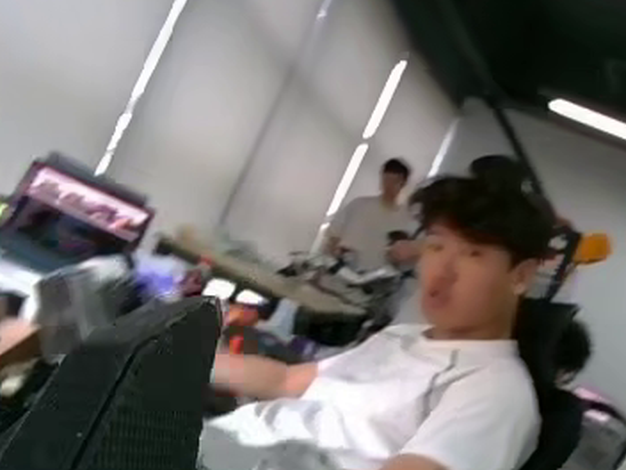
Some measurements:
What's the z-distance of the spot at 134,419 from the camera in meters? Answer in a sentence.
From the lens, the spot at 134,419 is about 0.075 m away.
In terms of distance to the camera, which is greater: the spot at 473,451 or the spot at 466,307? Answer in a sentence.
Of the spot at 473,451 and the spot at 466,307, the more remote from the camera is the spot at 466,307.
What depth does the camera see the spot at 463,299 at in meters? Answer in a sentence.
In this image, the depth of the spot at 463,299 is roughly 1.023 m.
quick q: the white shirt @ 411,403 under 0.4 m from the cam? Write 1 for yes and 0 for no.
0
